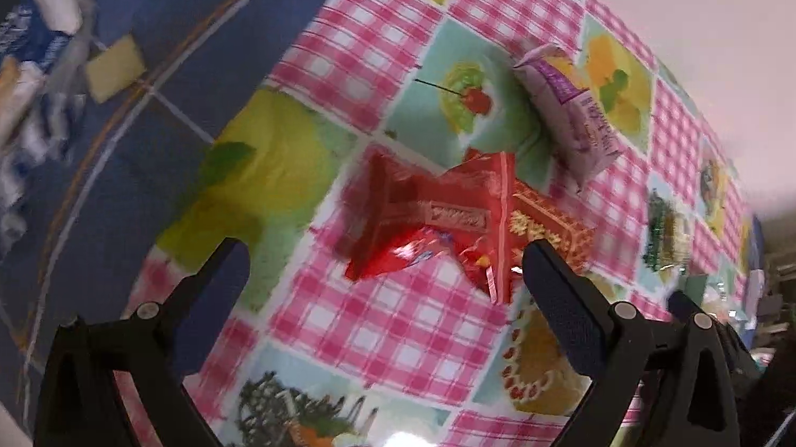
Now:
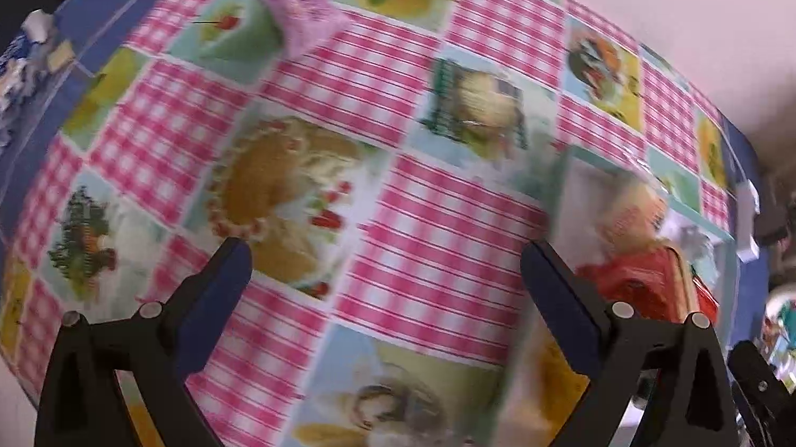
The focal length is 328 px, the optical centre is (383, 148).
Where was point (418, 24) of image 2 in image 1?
[636, 143]
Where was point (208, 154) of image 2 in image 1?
[502, 318]
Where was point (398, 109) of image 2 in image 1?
[633, 247]
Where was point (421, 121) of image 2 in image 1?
[643, 257]
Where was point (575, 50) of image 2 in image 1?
[703, 171]
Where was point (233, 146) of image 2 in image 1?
[525, 304]
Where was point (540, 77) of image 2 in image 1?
[688, 201]
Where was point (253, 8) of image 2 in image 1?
[500, 81]
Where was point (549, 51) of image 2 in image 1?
[693, 174]
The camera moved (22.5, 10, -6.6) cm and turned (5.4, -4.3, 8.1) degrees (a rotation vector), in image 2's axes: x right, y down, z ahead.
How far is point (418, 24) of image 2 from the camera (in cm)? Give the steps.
In image 1: (636, 143)
Lens distortion: too large to triangulate
Depth ≈ 29.3 cm
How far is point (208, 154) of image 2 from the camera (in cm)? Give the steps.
In image 1: (502, 318)
Lens distortion: too large to triangulate
Depth ≈ 21.7 cm
